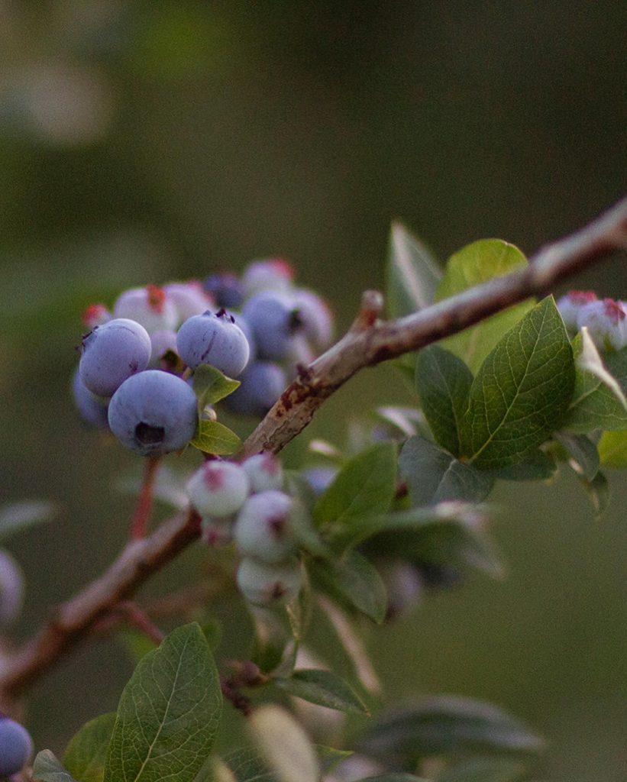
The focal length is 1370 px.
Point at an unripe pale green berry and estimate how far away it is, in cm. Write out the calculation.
Location: (266, 527)
Opposite edges: (264, 561), (269, 489)
Size in the image = √((269 − 264)² + (561 − 489)²) = 72 px
Real size ≈ 1.1 cm
Distance from the camera = focal length × real size / size in the image = 1370 × 1.1 / 72 = 20.9 cm
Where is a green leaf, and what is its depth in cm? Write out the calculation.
Location: (444, 731)
Opposite edges: (363, 736), (528, 728)
Size in the image = √((528 − 363)² + (736 − 728)²) = 165 px
Real size ≈ 3.7 cm
Distance from the camera = focal length × real size / size in the image = 1370 × 3.7 / 165 = 30.7 cm
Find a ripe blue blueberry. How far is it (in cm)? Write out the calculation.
Location: (153, 413)
Opposite edges: (108, 415), (196, 412)
Size in the image = √((196 − 108)² + (415 − 412)²) = 88 px
Real size ≈ 1.4 cm
Distance from the camera = focal length × real size / size in the image = 1370 × 1.4 / 88 = 21.8 cm
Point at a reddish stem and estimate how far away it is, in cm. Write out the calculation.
Location: (144, 500)
Opposite edges: (136, 540), (154, 456)
Size in the image = √((154 − 136)² + (540 − 456)²) = 86 px
Real size ≈ 1.7 cm
Distance from the camera = focal length × real size / size in the image = 1370 × 1.7 / 86 = 27.1 cm
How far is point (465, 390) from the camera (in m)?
0.238
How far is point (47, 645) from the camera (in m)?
0.275
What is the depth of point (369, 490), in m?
0.221
